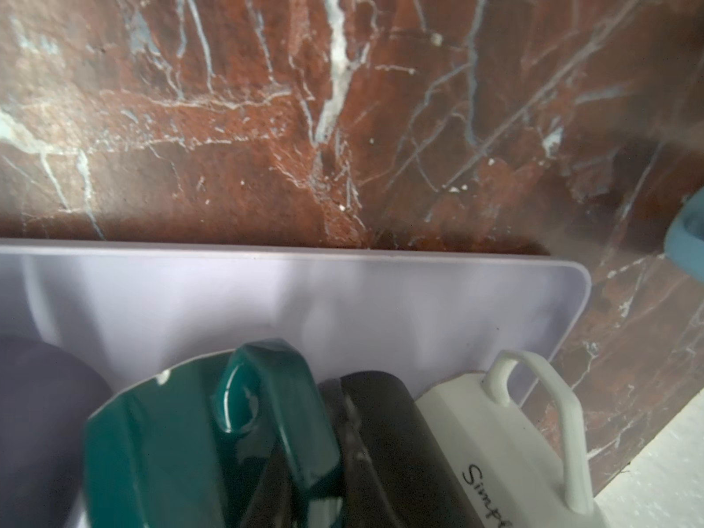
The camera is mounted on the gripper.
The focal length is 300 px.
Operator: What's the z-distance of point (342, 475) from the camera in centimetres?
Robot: 6.9
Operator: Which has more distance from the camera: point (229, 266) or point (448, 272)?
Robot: point (448, 272)
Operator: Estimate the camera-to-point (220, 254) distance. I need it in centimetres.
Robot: 11.0
